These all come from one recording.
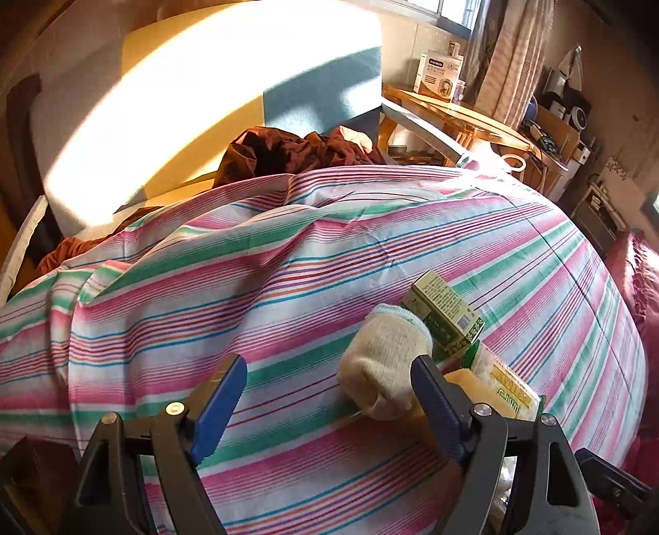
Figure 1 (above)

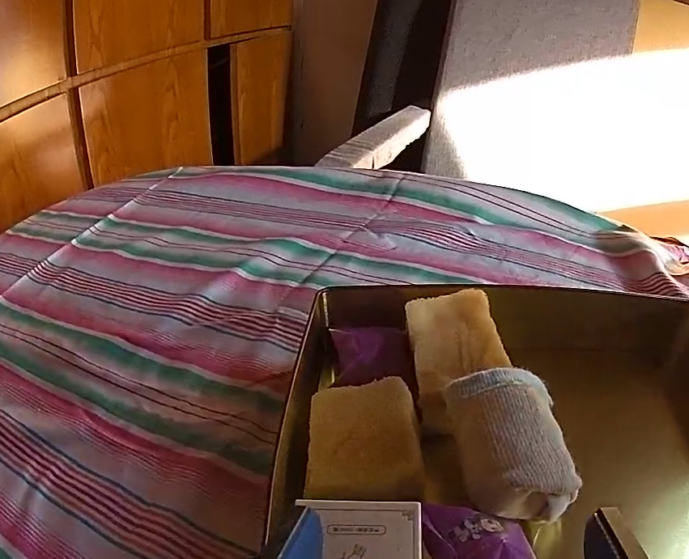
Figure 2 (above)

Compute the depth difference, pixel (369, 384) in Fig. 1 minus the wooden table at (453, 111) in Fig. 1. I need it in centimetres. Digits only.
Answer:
-50.7
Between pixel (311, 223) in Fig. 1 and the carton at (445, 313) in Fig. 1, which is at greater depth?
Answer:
pixel (311, 223) in Fig. 1
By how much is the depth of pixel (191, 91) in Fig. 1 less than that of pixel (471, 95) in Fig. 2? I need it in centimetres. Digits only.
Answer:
54.9
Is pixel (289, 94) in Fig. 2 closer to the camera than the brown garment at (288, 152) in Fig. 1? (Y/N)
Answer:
N
